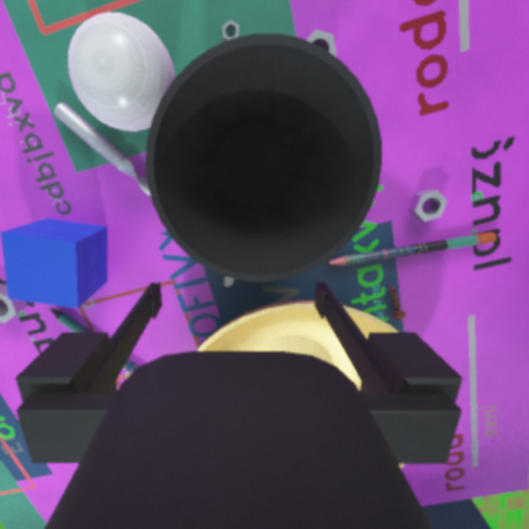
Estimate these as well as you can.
### Please estimate how far the cup seen at column 268, row 158 lies ahead of the gripper tips along its pointing axis.
3.3 inches

### how far left or right do the fingers have to go to be in line with the nut seen at column 230, row 26
left 0.2 inches

### Is the separation between the spot at column 351, row 39 and the tool tip below 3 inches?
no

### In camera terms, does the TCP go up or down to point at the ball seen at column 119, row 70?
up

### Give the two-axis move, ignoring depth, that centers the gripper on the drill bit seen at column 99, row 143.
left 3.7 inches, up 2.9 inches

### Would the jaws have to travel up or down in the wrist-cam image to be aimed directly at the bolt seen at column 398, row 310?
down

